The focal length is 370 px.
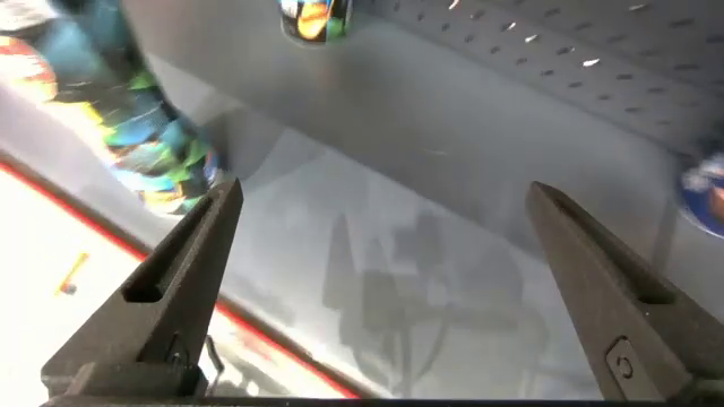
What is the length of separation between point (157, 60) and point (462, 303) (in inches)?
13.95

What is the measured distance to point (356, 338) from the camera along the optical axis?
0.27 m

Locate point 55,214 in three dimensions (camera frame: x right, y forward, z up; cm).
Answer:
(-24.7, 29.5, -0.9)

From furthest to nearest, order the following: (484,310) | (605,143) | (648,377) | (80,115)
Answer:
(605,143) > (484,310) > (80,115) > (648,377)

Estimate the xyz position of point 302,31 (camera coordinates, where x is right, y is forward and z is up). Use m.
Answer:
(-0.058, 0.360, 0.169)

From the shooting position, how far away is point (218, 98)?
0.34 metres

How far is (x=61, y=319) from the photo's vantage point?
10.93 inches

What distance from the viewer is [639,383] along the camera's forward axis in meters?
0.07

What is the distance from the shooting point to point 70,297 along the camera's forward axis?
283 mm

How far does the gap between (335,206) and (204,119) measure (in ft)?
0.48

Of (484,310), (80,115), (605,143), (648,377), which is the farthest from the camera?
(605,143)

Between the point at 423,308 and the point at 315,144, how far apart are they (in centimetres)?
16.5

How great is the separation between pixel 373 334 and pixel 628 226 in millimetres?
235

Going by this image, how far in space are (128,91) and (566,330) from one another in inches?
12.41

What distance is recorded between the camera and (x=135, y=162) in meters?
0.21

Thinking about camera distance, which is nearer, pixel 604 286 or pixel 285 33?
pixel 604 286

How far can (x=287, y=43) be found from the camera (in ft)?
1.21

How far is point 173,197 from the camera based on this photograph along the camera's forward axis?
25.4 centimetres

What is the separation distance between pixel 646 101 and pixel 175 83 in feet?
1.34

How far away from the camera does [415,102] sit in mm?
351

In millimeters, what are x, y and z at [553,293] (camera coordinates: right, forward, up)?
(147, 283, -69)

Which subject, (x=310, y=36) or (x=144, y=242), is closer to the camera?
(x=144, y=242)

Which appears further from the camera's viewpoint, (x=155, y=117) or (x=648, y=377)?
(x=155, y=117)
